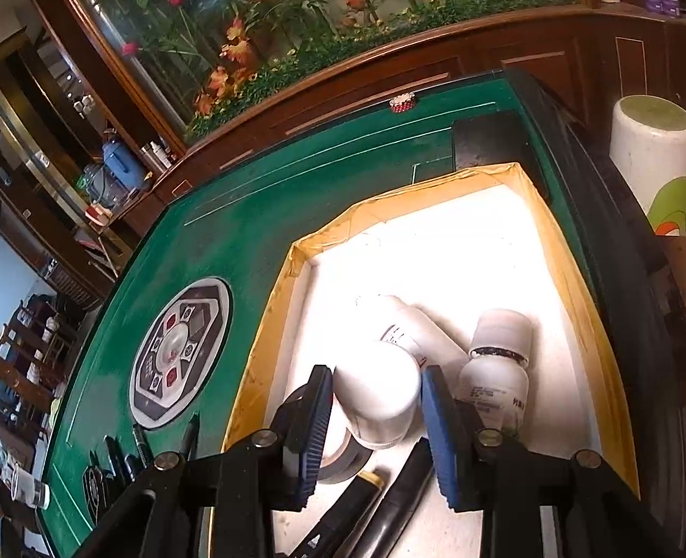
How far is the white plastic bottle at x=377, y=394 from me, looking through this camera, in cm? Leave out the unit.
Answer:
11.5
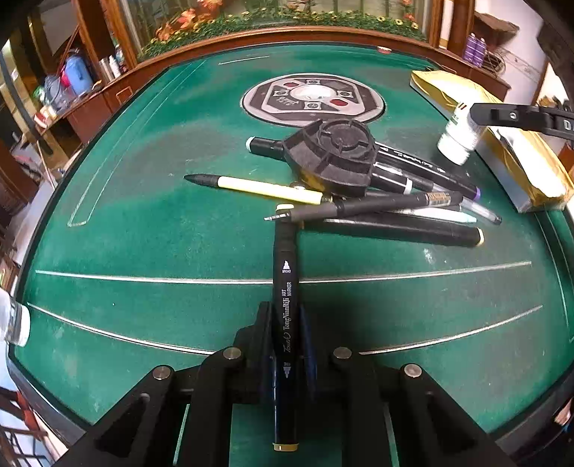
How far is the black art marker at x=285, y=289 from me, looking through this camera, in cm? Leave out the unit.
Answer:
11.8
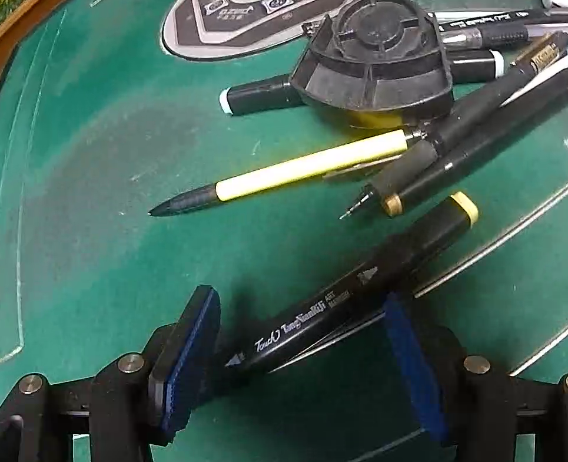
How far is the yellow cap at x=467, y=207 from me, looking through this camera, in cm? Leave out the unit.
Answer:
11.9
